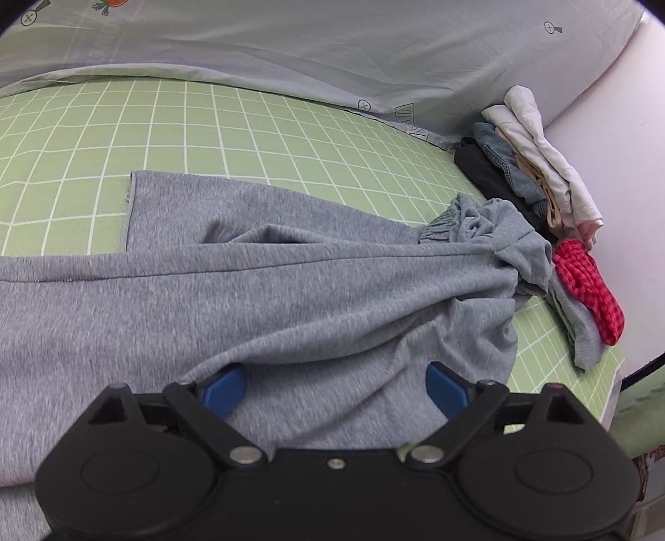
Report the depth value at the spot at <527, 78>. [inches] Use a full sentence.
The image puts the spot at <527, 78> at a depth of 18.1 in.
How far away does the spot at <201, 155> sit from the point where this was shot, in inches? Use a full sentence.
Looking through the camera, the spot at <201, 155> is about 9.9 in away.
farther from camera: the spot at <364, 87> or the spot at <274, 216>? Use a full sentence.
Comparing the spot at <364, 87> with the spot at <274, 216>, the object at greater depth is the spot at <364, 87>.
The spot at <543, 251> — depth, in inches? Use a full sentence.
The spot at <543, 251> appears at a camera distance of 11.6 in.
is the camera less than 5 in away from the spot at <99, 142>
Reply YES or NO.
NO
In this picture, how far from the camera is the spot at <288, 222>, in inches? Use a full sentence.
From the viewpoint of this photo, the spot at <288, 222> is 9.6 in away.
